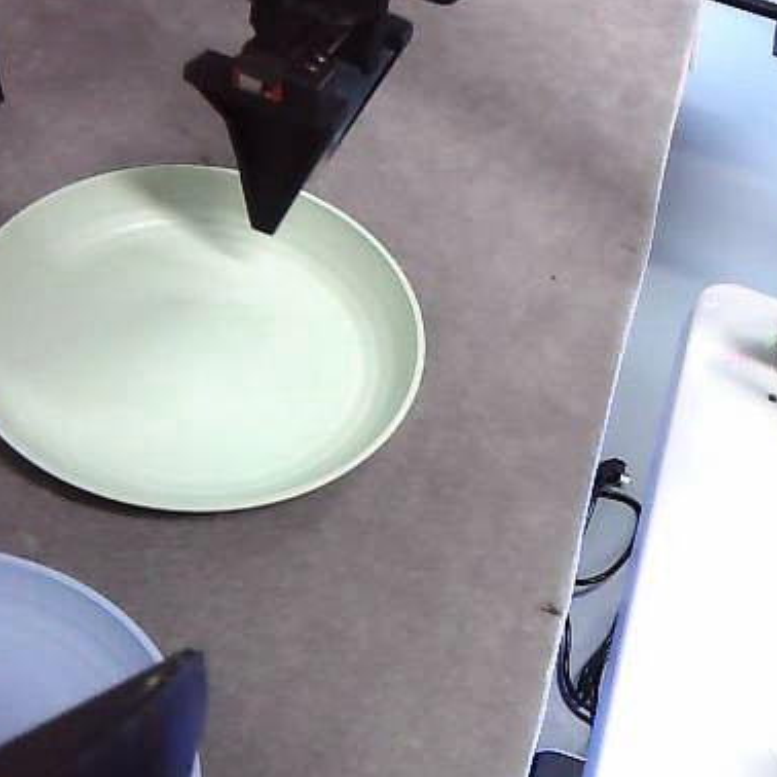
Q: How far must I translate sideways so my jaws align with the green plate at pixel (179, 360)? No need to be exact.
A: Left: 16cm
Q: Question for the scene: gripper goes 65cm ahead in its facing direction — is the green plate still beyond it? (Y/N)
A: N
